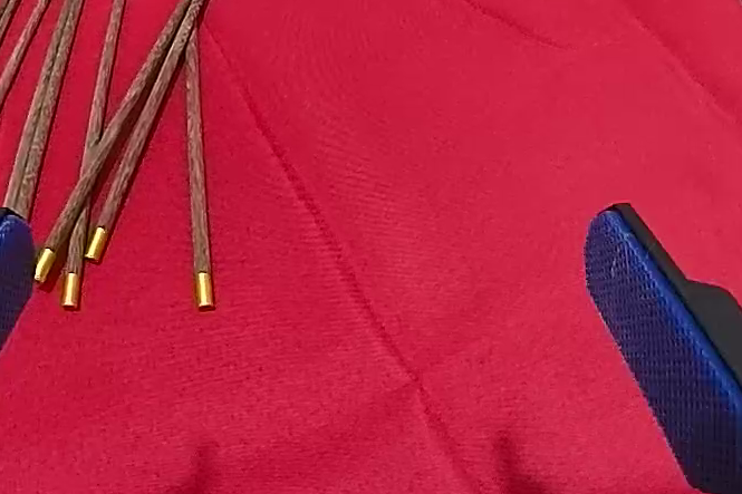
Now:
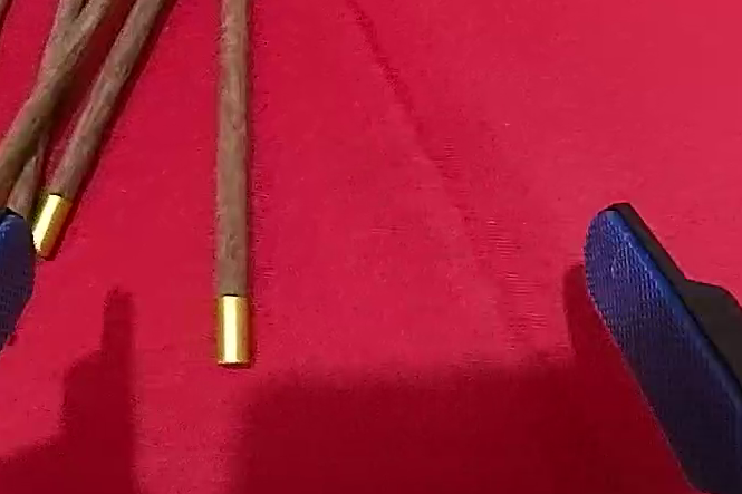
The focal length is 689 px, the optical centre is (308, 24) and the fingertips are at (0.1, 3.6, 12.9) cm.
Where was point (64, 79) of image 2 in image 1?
[94, 177]
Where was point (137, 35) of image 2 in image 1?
[136, 154]
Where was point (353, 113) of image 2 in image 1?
[276, 214]
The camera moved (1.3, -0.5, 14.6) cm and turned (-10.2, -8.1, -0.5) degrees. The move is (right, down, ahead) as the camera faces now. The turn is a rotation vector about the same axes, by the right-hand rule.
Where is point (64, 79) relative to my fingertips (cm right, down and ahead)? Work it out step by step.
Same point in image 1: (94, 177)
Lens distortion: small
With the camera's turn undone = (94, 177) rotated by (10.2, 8.1, 0.5) degrees = (200, 48)
Parallax in x = 200 - 64 = 136 px
Pixels from centre = 200 - 308 = -108 px
Depth = (focal length · move right - pixels from centre · move ahead) / parallax = (689 · 1.3 - (-108) · 14.6) / 136 = (895.7 - (-1576.8)) / 136 = 2472.5 / 136 = 18.2 cm
Right of the camera ≈ -6.8 cm
Down from the camera ≈ 1.5 cm
From the fingertips = (right, down, depth) - fingertips = (-6.8, 1.5, 18.2) - (0.1, 3.6, 12.9) = (-6.9, -2.1, 5.3) cm
Would closing now pinch that exact spot? no
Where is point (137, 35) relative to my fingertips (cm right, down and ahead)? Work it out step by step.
Same point in image 1: (136, 154)
Lens distortion: small
With the camera's turn undone = (136, 154) rotated by (10.2, 8.1, 0.5) degrees = (238, 27)
Parallax in x = 238 - 137 = 101 px
Pixels from centre = 238 - 308 = -70 px
Depth = (focal length · move right - pixels from centre · move ahead) / parallax = (689 · 1.3 - (-70) · 14.6) / 101 = (895.7 - (-1022)) / 101 = 1917.7 / 101 = 19.0 cm
Right of the camera = (x - centre x) · depth / focal length = (137 - 308) · 19.0 / 689 = -4.7 cm
Down from the camera = (y - centre y) · depth / focal length = (35 - 24) · 19.0 / 689 = 0.3 cm
From the fingertips = (right, down, depth) - fingertips = (-4.7, 0.3, 19.0) - (0.1, 3.6, 12.9) = (-4.8, -3.3, 6.1) cm
Would closing now pinch that exact spot? no
